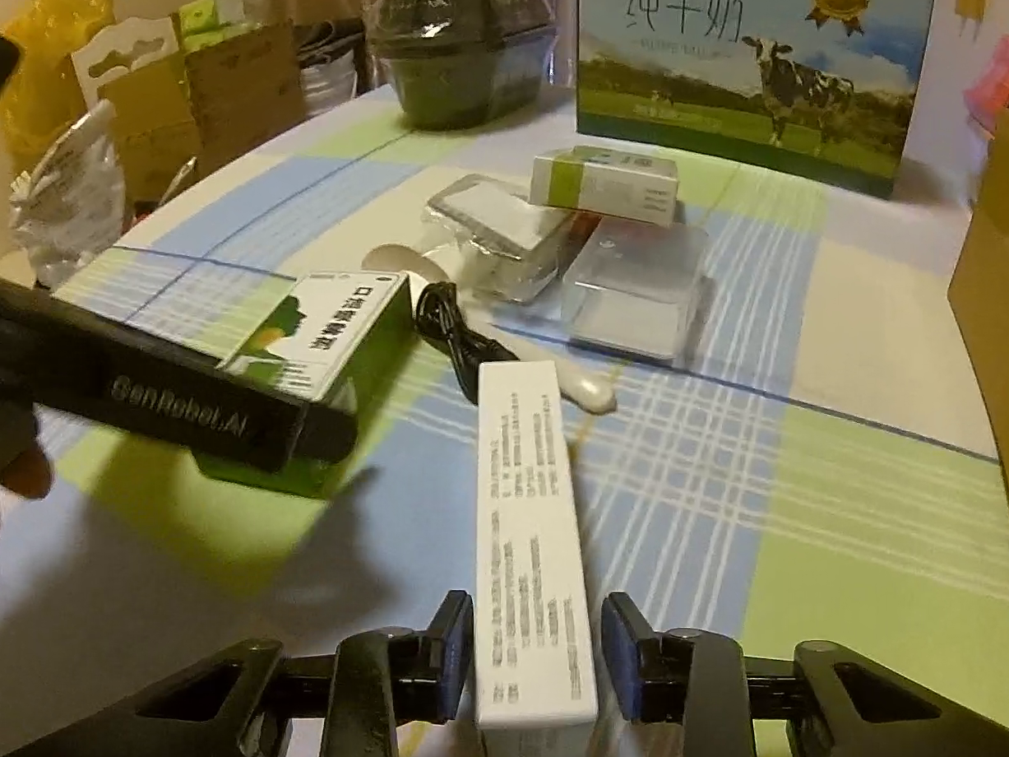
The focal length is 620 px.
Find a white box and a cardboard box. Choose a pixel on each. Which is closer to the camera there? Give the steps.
White box: pixel (535, 679), depth ~ 11.3 cm
Cardboard box: pixel (777, 51), depth ~ 36.0 cm
Compare the depths: 11.3 < 36.0
Closer: white box
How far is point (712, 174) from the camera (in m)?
0.419
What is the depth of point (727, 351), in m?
0.271
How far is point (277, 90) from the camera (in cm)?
107.6
